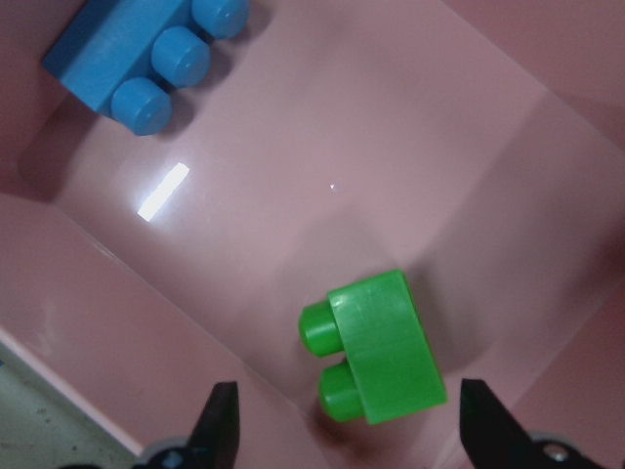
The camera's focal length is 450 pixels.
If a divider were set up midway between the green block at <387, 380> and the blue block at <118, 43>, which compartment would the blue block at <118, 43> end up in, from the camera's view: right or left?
Left.
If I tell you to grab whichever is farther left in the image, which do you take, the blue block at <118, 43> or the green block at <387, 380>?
The blue block.
